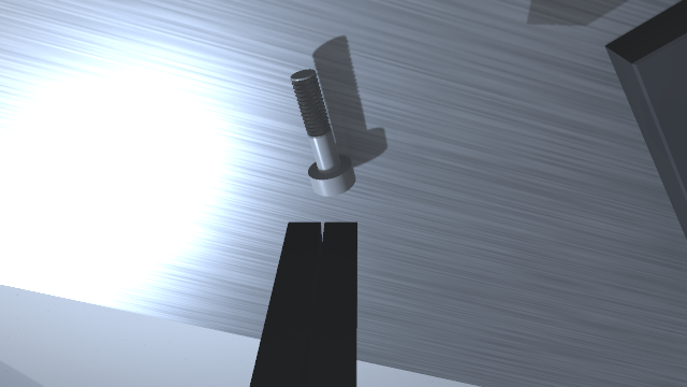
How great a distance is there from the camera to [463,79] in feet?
0.512

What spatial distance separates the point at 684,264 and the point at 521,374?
116 mm

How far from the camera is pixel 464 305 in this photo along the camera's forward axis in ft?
0.756

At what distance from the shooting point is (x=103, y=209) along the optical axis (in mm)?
208

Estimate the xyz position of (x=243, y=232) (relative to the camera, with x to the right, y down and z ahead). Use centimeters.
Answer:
(-5.2, 2.0, 21.1)

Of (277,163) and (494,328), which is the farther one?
(494,328)

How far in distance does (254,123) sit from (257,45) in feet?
0.106

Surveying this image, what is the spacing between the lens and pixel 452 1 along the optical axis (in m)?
0.141

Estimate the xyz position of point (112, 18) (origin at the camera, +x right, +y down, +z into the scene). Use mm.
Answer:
(-86, -65, 153)

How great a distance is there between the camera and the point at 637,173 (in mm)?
174

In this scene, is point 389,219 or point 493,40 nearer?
point 493,40

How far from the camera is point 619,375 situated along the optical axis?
10.13 inches

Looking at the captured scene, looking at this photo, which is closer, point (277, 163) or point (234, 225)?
point (277, 163)

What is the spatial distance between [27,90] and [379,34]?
0.488 ft

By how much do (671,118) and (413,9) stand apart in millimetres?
94

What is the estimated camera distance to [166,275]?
0.234 metres

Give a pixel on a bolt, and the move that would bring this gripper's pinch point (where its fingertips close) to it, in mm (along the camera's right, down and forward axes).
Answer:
(329, 166), offset (-1, -27, 49)

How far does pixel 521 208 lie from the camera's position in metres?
0.189
